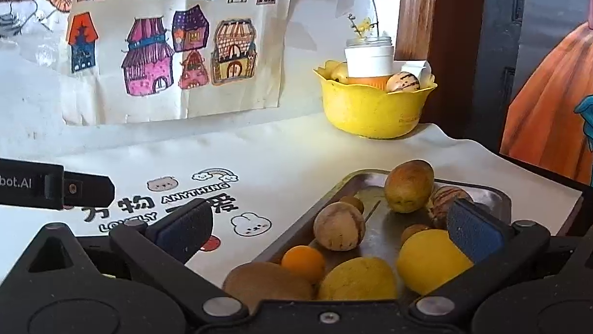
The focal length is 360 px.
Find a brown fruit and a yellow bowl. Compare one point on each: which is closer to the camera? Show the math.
Brown fruit: at (340, 228), depth ~ 30.7 cm
Yellow bowl: at (364, 111), depth ~ 55.7 cm
Depths: 30.7 < 55.7
Answer: brown fruit
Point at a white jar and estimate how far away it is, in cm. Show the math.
Position in the image: (369, 56)
Edge pixels: (346, 58), (393, 56)
Size in pixels = sqrt((393 - 346)**2 + (58 - 56)**2) = 47 px
True size ~ 7.7 cm
Depth = focal length * true size / size in pixels = 360 * 7.7 / 47 = 59.0 cm
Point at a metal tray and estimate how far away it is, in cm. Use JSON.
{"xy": [386, 225], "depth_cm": 36.3}
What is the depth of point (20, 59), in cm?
34.1
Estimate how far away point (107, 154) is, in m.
0.436
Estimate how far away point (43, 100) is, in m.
0.378
